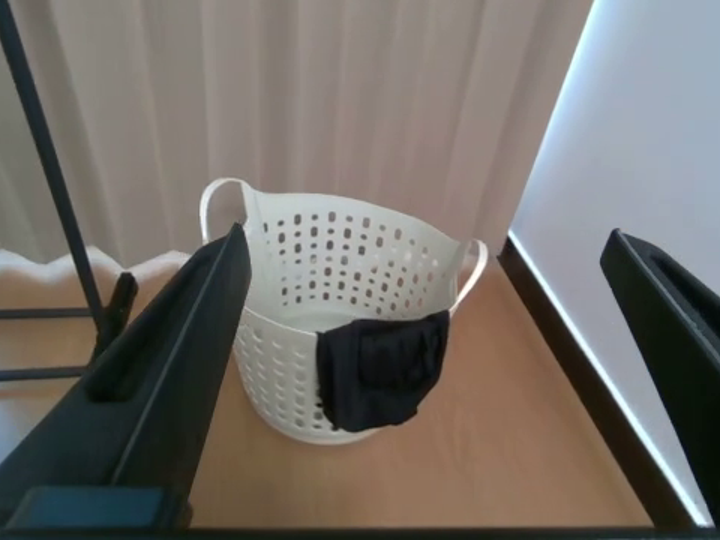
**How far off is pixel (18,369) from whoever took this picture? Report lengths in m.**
0.94 m

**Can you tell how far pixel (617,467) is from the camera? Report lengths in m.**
0.92 m

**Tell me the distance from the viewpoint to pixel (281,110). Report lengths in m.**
1.00 m

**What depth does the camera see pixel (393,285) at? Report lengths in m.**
1.01 m

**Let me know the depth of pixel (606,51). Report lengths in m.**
0.94 m

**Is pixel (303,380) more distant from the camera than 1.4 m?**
no

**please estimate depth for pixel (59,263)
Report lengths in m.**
1.21 m

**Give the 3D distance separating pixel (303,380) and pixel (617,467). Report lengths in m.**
0.66 m

